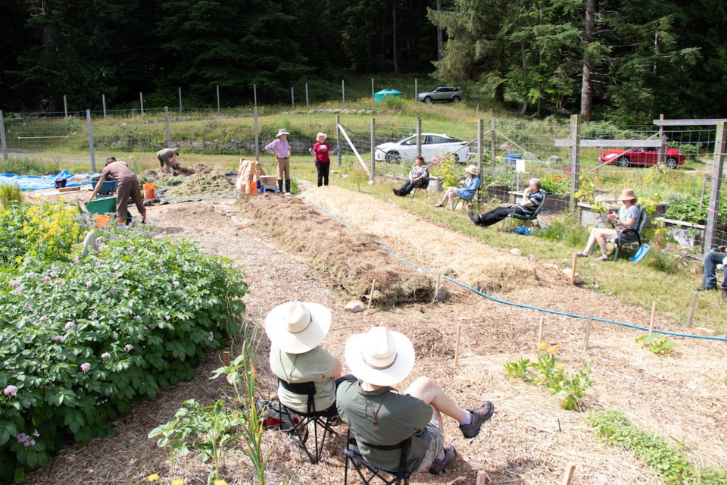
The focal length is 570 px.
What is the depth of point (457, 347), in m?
4.561
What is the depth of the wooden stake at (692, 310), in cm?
546.5
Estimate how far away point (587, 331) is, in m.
4.859
